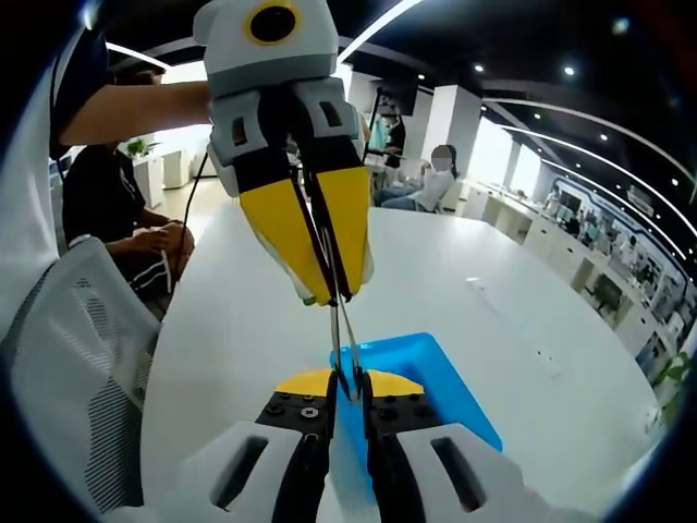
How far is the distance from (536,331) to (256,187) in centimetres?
53.1

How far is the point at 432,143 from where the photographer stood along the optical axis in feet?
12.220

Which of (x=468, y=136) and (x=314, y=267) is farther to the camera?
(x=468, y=136)

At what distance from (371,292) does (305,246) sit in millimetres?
321

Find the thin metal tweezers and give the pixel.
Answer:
(340, 339)

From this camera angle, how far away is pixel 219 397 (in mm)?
183

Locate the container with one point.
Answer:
(425, 381)

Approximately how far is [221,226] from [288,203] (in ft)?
1.741

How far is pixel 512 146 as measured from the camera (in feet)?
12.954

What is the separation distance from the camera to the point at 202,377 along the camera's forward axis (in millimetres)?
195

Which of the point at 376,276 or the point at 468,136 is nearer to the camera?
the point at 376,276

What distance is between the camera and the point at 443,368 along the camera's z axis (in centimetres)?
21.9

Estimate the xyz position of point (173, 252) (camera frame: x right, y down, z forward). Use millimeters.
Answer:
(-653, -53, 666)

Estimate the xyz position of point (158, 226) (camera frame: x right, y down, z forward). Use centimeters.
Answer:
(-77.0, -16.2, 67.4)

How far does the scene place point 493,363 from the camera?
0.280 metres

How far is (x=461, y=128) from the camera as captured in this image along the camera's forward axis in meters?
3.326

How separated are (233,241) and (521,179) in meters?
6.275

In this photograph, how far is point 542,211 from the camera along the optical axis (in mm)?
3496

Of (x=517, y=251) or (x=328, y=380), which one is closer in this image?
(x=328, y=380)
